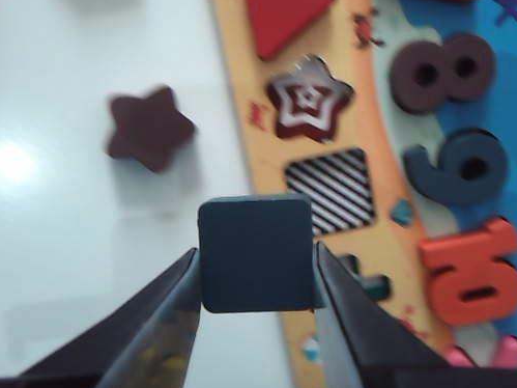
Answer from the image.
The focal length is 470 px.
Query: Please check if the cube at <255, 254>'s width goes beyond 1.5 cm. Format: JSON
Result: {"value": true}
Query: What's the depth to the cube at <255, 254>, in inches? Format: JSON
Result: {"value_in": 5.3}
